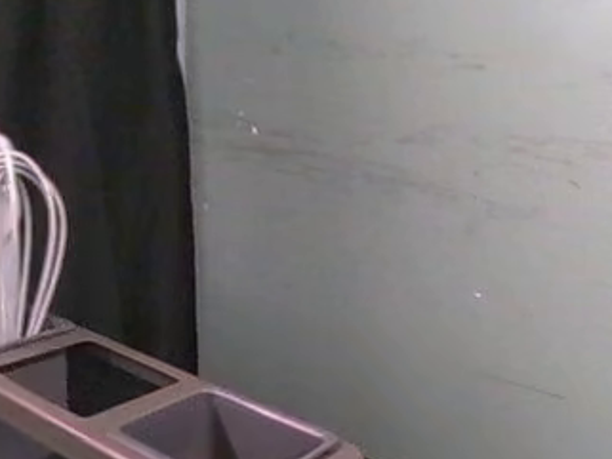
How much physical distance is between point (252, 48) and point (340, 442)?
734 mm

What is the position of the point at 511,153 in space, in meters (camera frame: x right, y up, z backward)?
(0.205, 0.075, -0.744)

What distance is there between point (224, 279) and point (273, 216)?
0.13m

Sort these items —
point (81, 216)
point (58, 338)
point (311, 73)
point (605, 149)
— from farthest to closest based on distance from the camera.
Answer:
point (81, 216) → point (311, 73) → point (605, 149) → point (58, 338)

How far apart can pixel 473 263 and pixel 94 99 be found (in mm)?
490

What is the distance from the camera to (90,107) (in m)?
0.93

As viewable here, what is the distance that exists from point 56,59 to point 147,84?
0.358 ft

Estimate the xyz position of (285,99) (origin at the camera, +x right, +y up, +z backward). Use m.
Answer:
(-0.024, 0.152, -0.908)

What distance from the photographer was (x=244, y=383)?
3.426 feet

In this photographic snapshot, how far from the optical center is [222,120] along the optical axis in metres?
0.98

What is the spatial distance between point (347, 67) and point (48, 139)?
14.52 inches

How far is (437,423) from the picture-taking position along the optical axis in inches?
33.72

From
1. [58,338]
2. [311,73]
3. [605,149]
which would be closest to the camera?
[58,338]

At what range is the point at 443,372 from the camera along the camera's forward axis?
33.01 inches

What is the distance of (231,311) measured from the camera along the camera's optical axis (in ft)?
3.39

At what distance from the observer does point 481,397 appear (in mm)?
814

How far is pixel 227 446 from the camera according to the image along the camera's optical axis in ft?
0.93

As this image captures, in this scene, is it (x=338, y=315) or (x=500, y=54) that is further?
(x=338, y=315)

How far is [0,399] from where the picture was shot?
0.28 m

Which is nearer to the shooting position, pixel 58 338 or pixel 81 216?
pixel 58 338

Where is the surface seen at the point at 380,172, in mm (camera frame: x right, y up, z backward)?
(84, 63, -843)

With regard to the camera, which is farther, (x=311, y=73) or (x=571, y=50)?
(x=311, y=73)

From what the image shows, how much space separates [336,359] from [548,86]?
418mm
